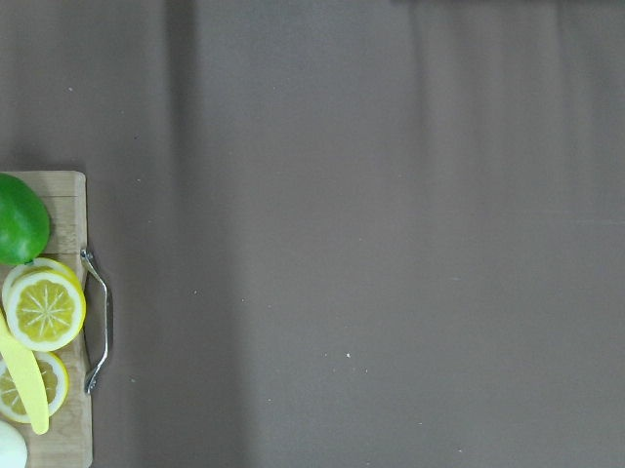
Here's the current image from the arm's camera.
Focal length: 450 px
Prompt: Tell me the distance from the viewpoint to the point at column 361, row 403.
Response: 371 mm.

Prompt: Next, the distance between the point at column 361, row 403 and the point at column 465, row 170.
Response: 210 mm.

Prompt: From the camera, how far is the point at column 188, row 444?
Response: 367 mm.

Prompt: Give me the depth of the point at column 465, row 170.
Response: 372 mm.

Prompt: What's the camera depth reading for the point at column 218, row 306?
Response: 368 mm.

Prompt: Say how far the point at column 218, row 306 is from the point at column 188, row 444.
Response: 115 mm.

